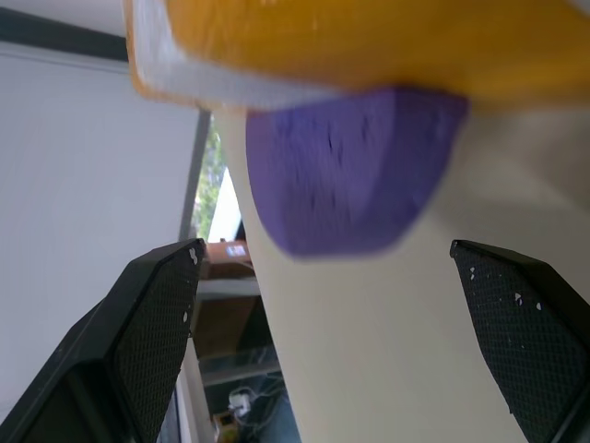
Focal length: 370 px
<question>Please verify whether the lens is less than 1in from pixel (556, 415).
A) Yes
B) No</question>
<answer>B)</answer>
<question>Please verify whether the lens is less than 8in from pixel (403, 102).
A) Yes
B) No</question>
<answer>A)</answer>
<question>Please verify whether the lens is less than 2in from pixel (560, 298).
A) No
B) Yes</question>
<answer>A)</answer>
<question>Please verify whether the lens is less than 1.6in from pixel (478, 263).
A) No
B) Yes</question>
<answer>A)</answer>
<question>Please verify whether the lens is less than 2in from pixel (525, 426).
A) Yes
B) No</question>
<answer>B)</answer>
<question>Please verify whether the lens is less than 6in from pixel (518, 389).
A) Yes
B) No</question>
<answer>A)</answer>
